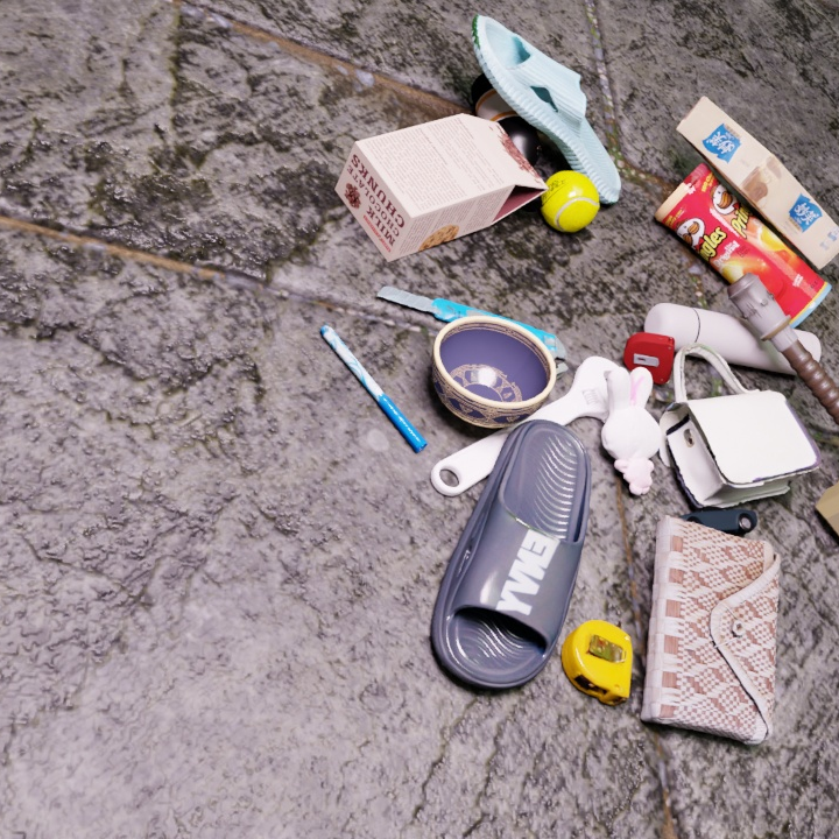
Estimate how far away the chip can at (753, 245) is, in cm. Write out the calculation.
Opposite edges: (676, 188), (809, 315)
Actual span across the line of sight: about 22.0 cm
Span in the image = sqrt((809 - 676)^2 + (315 - 188)^2) = 184 px
Focal length: about 1070 px
Depth = focal length * actual span / span in the image = 1070 * 22.0 / 184 = 127.9 cm
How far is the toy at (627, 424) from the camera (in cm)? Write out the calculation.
Opposite edges: (637, 367), (637, 495)
Actual span across the line of sight: about 12.5 cm
Span in the image = 495 - 367 = 128 px
Depth = focal length * actual span / span in the image = 1070 * 12.5 / 128 = 104.5 cm
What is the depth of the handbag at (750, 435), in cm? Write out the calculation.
Opposite edges: (706, 346), (706, 507)
Actual span across the line of sight: about 16.7 cm
Span in the image = 507 - 346 = 161 px
Depth = focal length * actual span / span in the image = 1070 * 16.7 / 161 = 111.0 cm
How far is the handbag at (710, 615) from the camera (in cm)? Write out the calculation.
Opposite edges: (722, 531), (706, 732)
Actual span across the line of sight: about 17.8 cm
Span in the image = sqrt((722 - 706)^2 + (732 - 531)^2) = 202 px
Depth = focal length * actual span / span in the image = 1070 * 17.8 / 202 = 94.3 cm
